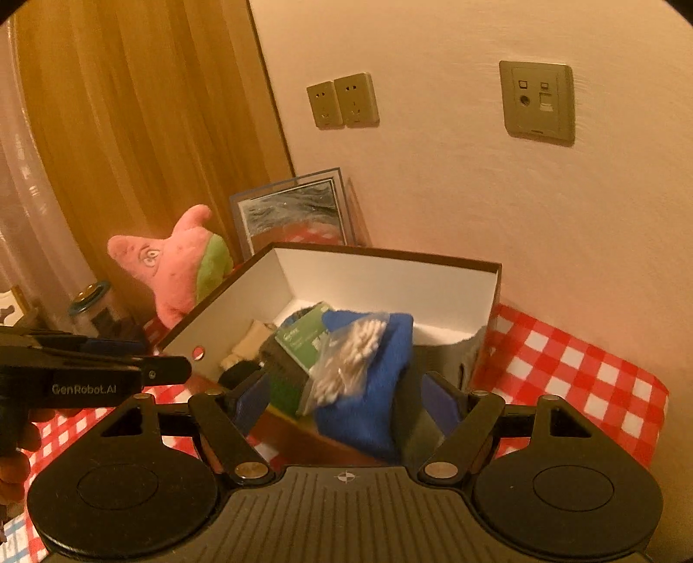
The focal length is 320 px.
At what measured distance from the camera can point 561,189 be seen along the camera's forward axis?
0.948 feet

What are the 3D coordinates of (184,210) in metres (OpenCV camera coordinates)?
(-0.330, -0.183, 0.589)

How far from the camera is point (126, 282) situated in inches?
21.71

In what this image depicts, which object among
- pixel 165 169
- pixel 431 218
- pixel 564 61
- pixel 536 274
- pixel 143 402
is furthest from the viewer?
pixel 165 169

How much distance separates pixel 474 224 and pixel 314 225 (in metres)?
0.29

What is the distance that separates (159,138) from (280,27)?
321mm

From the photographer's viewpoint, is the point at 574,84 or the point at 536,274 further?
the point at 536,274

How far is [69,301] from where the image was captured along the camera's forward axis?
46.8 cm

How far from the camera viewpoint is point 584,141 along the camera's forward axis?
0.773 ft

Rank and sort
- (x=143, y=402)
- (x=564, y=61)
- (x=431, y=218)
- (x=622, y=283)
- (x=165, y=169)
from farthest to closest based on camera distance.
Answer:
(x=165, y=169)
(x=431, y=218)
(x=622, y=283)
(x=564, y=61)
(x=143, y=402)

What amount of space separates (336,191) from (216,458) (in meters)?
0.55

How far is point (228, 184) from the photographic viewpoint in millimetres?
630

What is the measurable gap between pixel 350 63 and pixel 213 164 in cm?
34.5

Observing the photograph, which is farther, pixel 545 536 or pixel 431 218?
pixel 431 218

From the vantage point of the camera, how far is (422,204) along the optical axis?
480 mm

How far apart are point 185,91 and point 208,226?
0.30 metres

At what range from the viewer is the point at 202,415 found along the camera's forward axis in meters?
0.08

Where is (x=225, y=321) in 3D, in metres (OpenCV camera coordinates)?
(-0.170, 0.030, 0.437)

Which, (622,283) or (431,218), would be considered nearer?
(622,283)

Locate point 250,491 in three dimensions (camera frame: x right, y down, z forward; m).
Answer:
(-0.017, 0.035, 0.050)

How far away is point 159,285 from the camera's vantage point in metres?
0.51

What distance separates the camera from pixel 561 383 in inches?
12.28

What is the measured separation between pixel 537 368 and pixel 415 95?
0.39m
